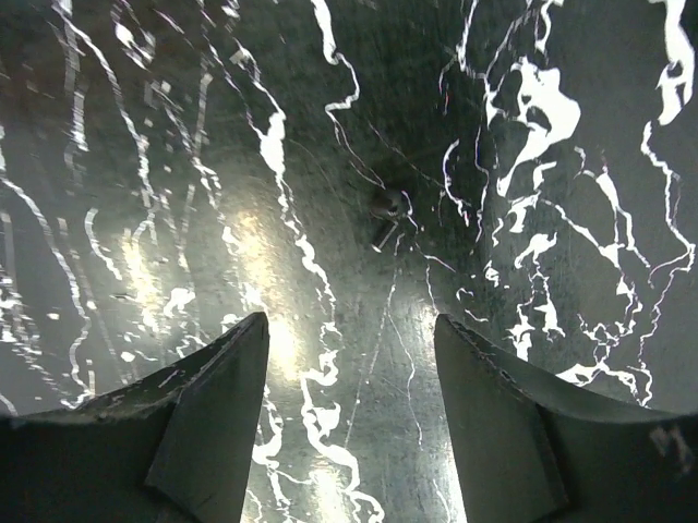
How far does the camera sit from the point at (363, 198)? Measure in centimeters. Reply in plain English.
The point at (363, 198) has a depth from the camera of 20.9 cm.
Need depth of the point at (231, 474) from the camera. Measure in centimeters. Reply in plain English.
The estimated depth of the point at (231, 474) from the camera is 10.6 cm.
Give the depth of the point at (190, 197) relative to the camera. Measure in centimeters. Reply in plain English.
Along the camera's viewing axis, the point at (190, 197) is 21.8 cm out.
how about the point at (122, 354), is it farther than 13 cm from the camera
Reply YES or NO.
YES
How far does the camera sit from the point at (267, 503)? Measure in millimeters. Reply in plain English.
The point at (267, 503) sits 277 mm from the camera.
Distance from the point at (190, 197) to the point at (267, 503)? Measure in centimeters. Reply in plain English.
distance from the point at (267, 503) to the point at (190, 197) is roughly 20.2 cm
